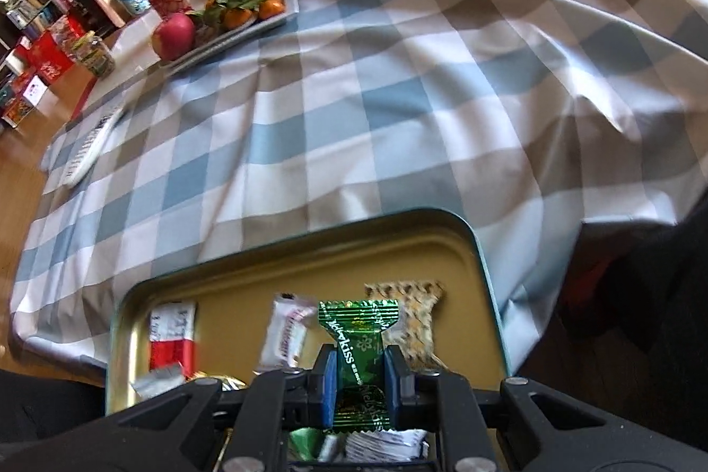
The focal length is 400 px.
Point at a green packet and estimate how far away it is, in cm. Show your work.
Pixel: (355, 324)
Opposite edges: (358, 300), (360, 430)
Span in pixels = sqrt((360 - 358)**2 + (430 - 300)**2) = 130 px
Actual span ~ 4.8 cm
Depth = focal length * actual span / span in pixels = 400 * 4.8 / 130 = 14.8 cm
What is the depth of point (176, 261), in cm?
36.0
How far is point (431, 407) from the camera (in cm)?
9.2
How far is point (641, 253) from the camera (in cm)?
22.2
